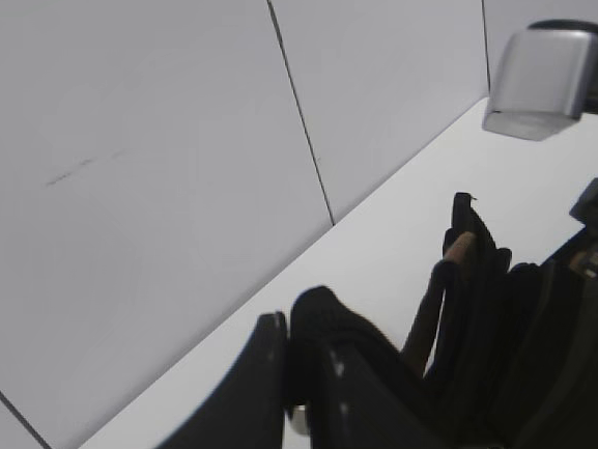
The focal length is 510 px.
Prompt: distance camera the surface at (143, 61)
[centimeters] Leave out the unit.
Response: 42.1

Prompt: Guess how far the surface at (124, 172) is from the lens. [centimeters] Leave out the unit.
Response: 43.4

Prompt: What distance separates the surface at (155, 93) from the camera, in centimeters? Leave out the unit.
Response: 43.6

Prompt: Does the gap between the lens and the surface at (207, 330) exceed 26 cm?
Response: yes

